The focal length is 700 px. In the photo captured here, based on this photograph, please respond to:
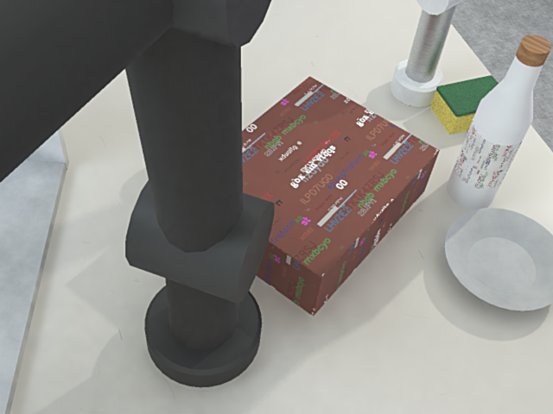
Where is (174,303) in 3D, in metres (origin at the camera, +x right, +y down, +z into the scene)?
(-0.091, 0.086, 0.625)

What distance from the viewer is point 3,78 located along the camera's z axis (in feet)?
0.89

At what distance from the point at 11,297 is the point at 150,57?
444 mm

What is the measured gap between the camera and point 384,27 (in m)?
1.08

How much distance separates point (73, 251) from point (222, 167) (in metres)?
0.38

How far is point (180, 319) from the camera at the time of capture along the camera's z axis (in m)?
0.64

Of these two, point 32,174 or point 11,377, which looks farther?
point 32,174

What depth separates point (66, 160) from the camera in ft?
2.79

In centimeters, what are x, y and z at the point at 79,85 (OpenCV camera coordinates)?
(-8.3, -5.1, 29.4)

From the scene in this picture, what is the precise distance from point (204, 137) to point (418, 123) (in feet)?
1.90

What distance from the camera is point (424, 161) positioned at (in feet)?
2.62

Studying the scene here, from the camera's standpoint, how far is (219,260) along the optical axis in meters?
0.54

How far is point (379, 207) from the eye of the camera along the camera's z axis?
2.466ft

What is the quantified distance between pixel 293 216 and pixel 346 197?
6.6 centimetres

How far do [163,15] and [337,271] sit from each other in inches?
17.83

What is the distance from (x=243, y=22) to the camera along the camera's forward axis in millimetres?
338

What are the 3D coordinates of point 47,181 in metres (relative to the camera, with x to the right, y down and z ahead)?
(-0.268, -0.030, 0.820)

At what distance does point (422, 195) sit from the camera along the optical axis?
86.9 cm

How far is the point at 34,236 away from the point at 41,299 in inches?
2.94
